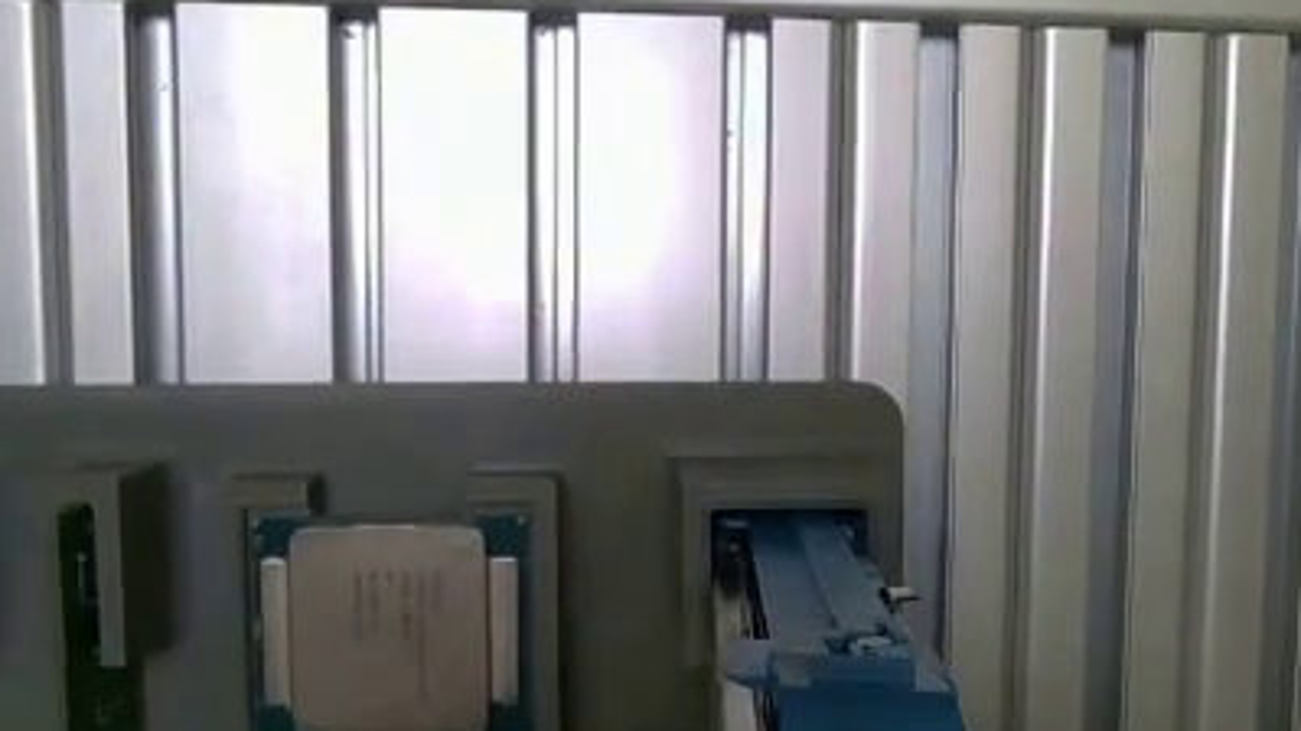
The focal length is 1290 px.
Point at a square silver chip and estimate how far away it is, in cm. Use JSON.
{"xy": [389, 598], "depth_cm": 24.4}
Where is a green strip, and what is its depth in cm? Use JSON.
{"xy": [109, 722], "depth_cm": 24.6}
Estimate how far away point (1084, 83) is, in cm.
26.8
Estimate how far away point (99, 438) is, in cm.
24.8
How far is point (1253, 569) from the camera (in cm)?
28.1
